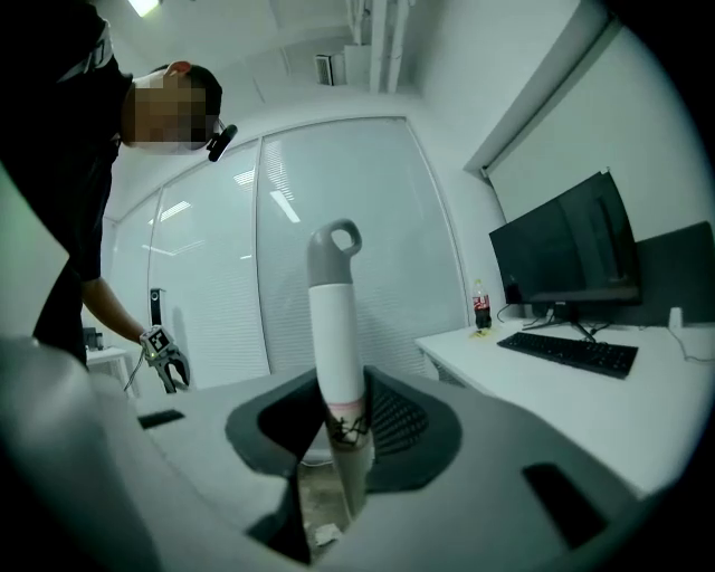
- What's the distance from my viewpoint to the point at (334,334)?
- 8.8 cm.
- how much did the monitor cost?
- Can't tell from the photo.
- Which has the lower depth value, the spot at pixel (421,370) or the spot at pixel (460,361)?
- The spot at pixel (460,361) is closer to the camera.
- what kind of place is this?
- It looks like an office-style room with white walls and glass partitions.
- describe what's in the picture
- A gripper holds a white cylindrical object with a grey looped cap, while a person in dark clothes leans in at the left with another gripper and a desk with a monitor, keyboard and cola bottle stands at the right.
